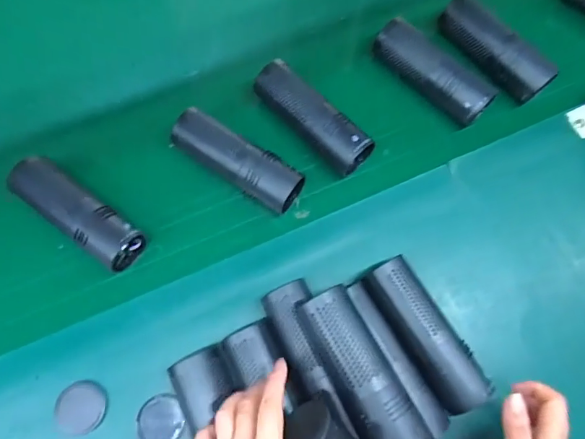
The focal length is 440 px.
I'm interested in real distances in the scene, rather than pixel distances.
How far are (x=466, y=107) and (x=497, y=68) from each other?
0.286 ft

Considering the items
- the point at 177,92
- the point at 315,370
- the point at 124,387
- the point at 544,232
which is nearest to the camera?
the point at 315,370

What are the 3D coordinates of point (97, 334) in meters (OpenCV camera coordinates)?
(-0.220, 0.130, 0.500)

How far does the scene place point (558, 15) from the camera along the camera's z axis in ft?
2.212

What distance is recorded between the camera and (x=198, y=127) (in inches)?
20.35

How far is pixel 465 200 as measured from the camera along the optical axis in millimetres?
539

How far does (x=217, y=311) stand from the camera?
1.691 feet

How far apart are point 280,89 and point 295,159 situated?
88 mm

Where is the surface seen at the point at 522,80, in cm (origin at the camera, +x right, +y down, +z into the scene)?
(29.4, -17.8, 56.7)

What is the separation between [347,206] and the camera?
0.557 m

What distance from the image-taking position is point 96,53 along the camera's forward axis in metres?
0.605

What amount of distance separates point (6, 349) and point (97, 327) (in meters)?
0.097

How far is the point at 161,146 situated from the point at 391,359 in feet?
1.250

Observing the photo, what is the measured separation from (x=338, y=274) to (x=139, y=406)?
0.264m

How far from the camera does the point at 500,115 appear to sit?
58.8 cm

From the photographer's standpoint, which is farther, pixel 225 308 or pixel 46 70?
pixel 46 70

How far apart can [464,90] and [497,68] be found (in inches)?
2.94

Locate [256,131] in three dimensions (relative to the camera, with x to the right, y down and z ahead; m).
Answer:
(-0.048, -0.115, 0.581)

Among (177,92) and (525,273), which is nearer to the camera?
(525,273)

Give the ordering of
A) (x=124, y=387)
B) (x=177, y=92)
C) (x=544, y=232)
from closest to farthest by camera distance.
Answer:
(x=124, y=387) < (x=544, y=232) < (x=177, y=92)

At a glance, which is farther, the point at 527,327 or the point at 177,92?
the point at 177,92

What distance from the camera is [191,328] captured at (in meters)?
0.510

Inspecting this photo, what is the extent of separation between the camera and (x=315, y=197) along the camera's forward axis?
0.555m
